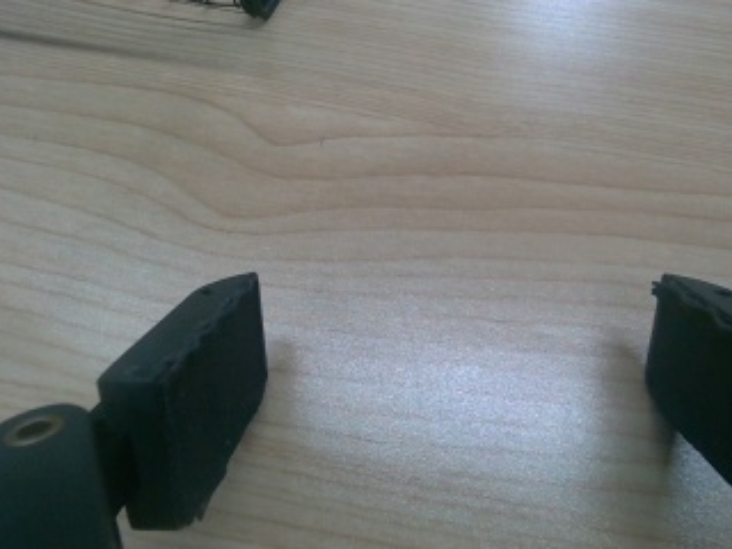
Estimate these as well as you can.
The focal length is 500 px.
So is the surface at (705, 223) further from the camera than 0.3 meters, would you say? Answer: no
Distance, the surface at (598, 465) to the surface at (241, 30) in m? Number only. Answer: 0.159
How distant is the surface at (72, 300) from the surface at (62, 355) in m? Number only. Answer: 0.013
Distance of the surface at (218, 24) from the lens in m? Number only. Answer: 0.165
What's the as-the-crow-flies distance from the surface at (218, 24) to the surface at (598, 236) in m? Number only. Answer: 0.135
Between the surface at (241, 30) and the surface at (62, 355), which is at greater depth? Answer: surface at (241, 30)
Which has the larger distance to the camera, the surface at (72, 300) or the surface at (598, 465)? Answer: surface at (72, 300)
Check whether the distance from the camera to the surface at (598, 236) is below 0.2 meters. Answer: yes
